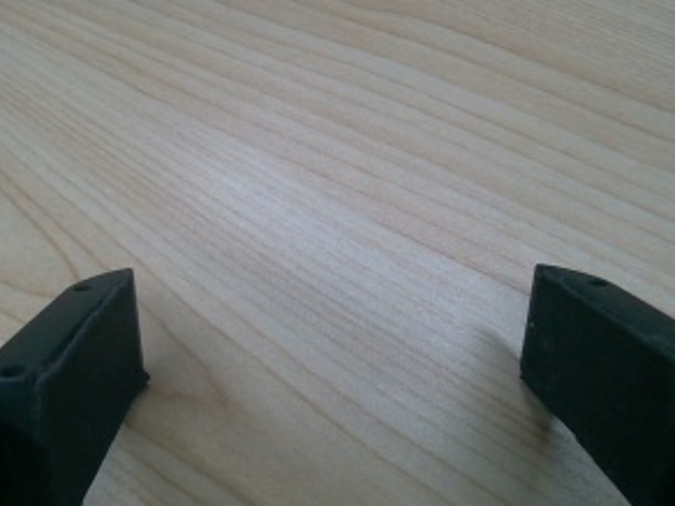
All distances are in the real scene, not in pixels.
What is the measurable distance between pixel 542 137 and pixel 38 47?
147 mm

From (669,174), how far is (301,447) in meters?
0.114

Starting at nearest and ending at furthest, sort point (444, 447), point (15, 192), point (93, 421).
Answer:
point (93, 421), point (444, 447), point (15, 192)

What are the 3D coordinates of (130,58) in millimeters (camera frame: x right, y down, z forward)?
(-61, -57, 143)

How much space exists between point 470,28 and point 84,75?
0.382 feet

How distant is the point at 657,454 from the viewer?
0.209ft

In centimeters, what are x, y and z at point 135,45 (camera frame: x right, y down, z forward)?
(-6.1, -6.3, 14.6)

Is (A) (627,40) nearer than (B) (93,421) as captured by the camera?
No

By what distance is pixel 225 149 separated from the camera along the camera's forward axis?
0.128 meters

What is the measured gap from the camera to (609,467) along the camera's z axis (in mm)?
72

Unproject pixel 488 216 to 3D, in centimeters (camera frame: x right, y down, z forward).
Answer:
(3.6, -0.9, 12.4)

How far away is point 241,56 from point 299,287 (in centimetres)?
7.7

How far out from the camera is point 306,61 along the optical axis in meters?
0.147

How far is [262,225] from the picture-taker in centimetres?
11.8

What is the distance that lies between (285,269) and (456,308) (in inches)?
1.50

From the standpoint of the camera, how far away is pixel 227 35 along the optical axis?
0.151 m

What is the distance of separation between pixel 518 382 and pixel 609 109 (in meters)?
0.086

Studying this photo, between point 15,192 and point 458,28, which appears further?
point 458,28

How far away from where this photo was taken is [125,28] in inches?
5.89

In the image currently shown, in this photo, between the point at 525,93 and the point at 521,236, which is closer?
the point at 521,236

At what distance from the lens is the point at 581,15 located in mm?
165

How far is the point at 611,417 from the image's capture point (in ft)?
0.233

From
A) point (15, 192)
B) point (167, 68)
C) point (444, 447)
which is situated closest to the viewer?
point (444, 447)
